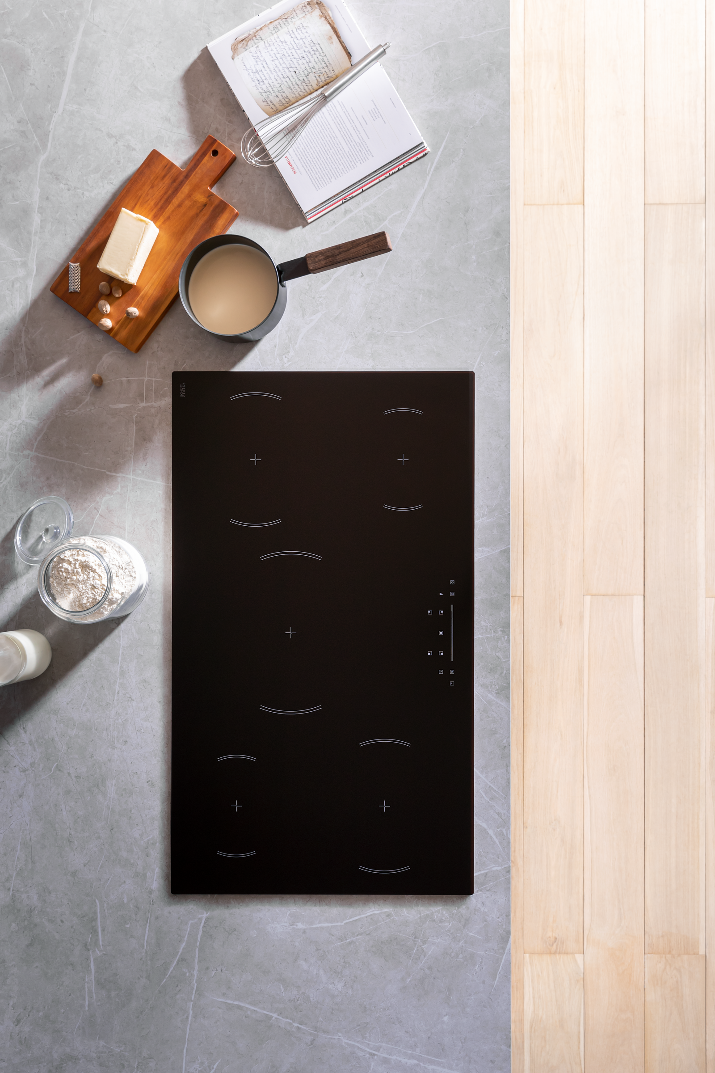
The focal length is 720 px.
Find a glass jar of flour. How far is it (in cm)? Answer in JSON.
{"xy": [92, 578], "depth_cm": 110.7}
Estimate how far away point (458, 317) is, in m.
1.211
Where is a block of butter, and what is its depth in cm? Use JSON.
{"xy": [128, 247], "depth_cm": 116.9}
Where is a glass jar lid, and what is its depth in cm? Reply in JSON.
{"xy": [43, 528], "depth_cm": 122.3}
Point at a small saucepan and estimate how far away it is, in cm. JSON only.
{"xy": [254, 282], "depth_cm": 115.3}
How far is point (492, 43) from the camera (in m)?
1.189
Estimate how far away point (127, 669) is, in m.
1.223
